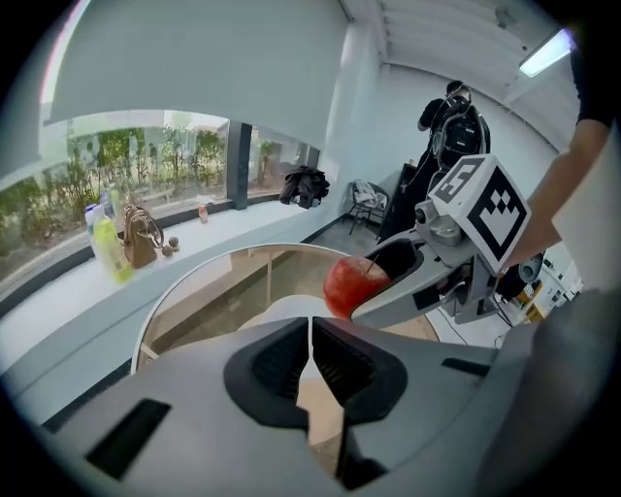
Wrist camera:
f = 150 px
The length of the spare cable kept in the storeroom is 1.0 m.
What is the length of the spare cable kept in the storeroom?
1.0 m
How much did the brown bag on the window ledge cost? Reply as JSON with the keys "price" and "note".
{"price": null, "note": "The photo can't show what the bag cost."}
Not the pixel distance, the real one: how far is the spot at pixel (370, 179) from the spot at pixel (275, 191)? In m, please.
1.80 m
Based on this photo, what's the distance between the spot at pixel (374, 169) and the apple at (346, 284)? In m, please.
2.66 m
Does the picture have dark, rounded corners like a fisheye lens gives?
Yes, the corners are dark.
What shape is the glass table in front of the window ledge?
The table looks round.
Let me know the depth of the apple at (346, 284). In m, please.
0.15 m
